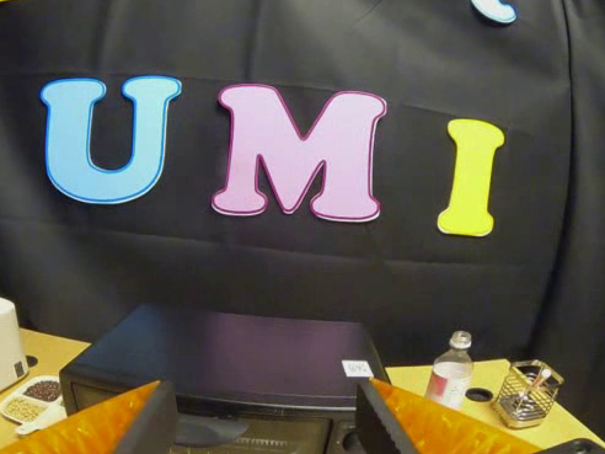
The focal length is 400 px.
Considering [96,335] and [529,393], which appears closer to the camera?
[529,393]

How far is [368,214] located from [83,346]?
68.3cm

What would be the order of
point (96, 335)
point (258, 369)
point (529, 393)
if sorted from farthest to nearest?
point (96, 335) > point (529, 393) > point (258, 369)

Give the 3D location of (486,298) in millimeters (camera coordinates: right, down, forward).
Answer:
(477, 210, 951)

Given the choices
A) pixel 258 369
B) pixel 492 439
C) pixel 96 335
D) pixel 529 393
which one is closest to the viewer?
pixel 492 439

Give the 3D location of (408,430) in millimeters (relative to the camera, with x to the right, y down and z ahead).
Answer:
(33, 69, 103)

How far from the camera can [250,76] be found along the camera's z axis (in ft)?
2.66

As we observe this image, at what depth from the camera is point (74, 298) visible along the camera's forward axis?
778 mm

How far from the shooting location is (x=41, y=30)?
71.2 centimetres

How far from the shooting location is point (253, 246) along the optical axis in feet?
2.76

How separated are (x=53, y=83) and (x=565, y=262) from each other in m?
1.41

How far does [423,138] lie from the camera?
882mm

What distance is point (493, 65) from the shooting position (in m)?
0.90

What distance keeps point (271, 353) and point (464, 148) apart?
0.74 metres

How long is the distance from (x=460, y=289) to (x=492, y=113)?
51.0 cm

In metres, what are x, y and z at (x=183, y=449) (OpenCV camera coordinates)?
(-0.112, 0.257, 0.332)

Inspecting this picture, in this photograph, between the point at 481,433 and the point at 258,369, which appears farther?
the point at 258,369

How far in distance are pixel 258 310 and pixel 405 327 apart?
35.3cm

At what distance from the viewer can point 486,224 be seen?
930mm

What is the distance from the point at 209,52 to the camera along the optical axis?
790mm

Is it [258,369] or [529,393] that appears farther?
[529,393]

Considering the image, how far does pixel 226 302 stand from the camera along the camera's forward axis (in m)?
0.84

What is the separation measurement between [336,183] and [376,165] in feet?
0.34
